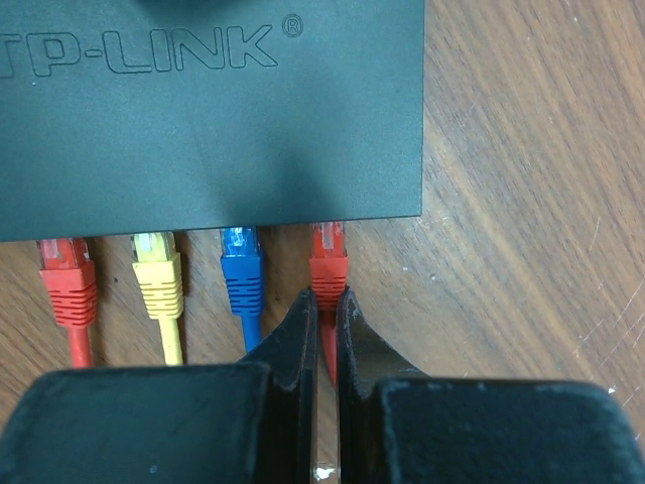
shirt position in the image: no shirt visible
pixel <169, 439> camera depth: 1.2 inches
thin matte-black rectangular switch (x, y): <202, 122>
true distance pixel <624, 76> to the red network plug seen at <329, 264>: 4.8 inches
